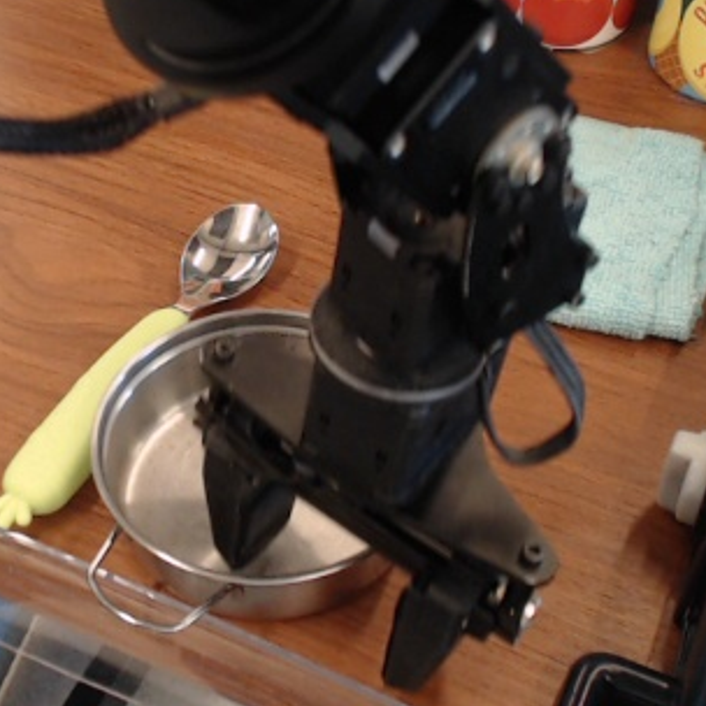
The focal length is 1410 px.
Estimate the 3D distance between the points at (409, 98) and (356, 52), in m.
0.015
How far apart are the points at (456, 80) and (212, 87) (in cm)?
5.0
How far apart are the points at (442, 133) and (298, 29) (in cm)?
5.5
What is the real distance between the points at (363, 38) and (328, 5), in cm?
3.0
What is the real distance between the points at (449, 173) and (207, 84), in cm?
6.4
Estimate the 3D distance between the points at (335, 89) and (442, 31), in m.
0.022
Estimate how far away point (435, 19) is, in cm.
22.9
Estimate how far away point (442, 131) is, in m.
0.236
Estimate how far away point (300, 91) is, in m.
0.219
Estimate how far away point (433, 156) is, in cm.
24.0
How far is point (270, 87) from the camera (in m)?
0.213
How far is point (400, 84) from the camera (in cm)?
23.0
